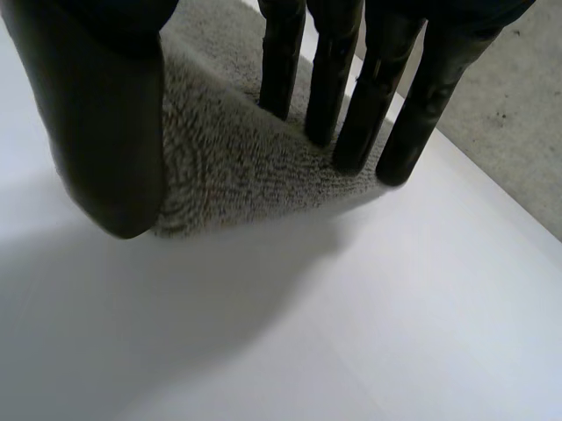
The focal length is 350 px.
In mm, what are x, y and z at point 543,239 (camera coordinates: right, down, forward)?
(380, 45, 489)

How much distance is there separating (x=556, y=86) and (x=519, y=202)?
6.80 inches

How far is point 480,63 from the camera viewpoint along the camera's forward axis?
52.8 cm

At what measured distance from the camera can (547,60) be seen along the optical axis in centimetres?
48.4

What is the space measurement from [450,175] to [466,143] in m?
0.145

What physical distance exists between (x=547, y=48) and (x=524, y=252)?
0.956 ft

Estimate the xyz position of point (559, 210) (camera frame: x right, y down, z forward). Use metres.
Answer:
(0.423, 0.004, 0.514)

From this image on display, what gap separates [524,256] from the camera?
0.426 metres

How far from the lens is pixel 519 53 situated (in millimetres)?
499

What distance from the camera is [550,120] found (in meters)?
0.497

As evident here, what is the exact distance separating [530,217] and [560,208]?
0.146 feet

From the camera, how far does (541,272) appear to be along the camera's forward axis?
1.392 ft

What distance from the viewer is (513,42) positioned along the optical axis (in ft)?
1.641

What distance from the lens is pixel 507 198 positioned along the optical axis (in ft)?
1.702

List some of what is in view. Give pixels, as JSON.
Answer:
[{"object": "towel", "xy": [238, 167]}]
